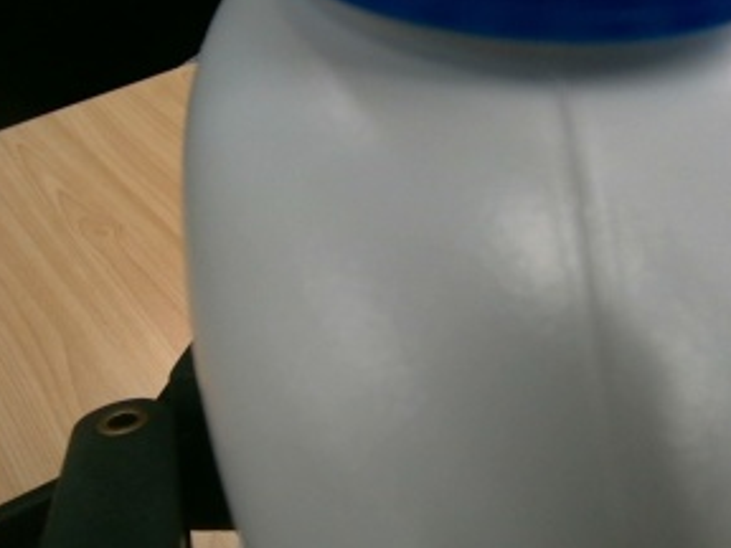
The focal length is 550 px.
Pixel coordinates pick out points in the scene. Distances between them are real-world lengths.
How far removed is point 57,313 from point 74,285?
0.91 inches

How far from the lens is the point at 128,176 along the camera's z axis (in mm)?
443

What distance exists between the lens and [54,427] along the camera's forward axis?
0.303 metres

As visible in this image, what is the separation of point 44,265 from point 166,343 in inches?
4.44

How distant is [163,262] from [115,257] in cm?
3.4

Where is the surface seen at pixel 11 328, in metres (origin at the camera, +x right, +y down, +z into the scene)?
(-0.218, 0.034, 0.344)

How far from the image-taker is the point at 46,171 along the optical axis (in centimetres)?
44.2

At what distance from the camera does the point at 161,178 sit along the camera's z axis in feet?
1.454

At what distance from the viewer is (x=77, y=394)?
31.7cm

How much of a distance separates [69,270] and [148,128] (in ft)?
0.543

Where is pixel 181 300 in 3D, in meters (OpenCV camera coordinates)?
(-0.121, 0.018, 0.366)

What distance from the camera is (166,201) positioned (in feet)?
1.398

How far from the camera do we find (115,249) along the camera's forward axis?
39.1 centimetres

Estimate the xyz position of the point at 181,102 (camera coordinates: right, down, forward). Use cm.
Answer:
(-16.9, -15.7, 51.3)

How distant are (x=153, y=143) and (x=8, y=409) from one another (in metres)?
0.247

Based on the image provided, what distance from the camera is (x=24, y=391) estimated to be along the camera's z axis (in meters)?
0.317

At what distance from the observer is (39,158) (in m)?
0.452
